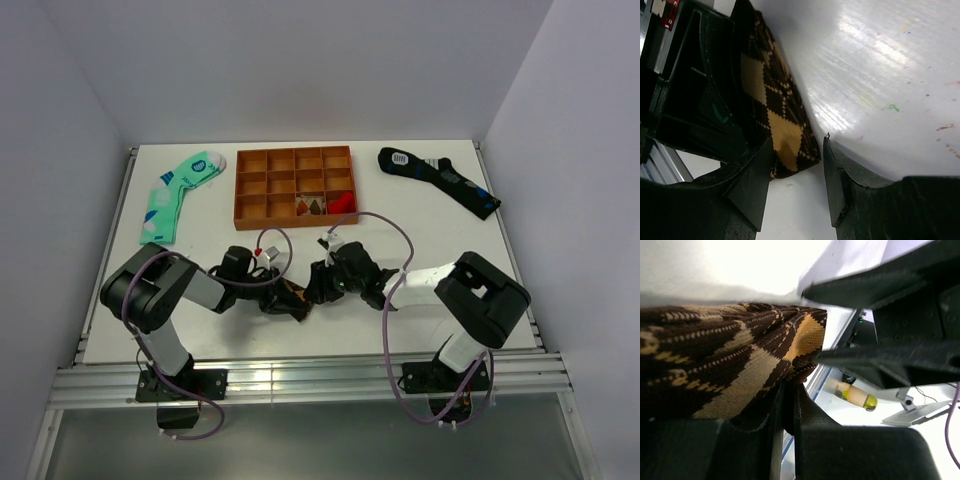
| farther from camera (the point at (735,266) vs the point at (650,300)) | The point at (735,266) |
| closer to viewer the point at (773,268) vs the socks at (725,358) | The socks at (725,358) |
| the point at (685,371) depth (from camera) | 5 centimeters |
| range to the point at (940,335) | 14 centimeters |
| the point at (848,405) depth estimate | 93 centimeters |
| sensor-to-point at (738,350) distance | 7 centimeters |
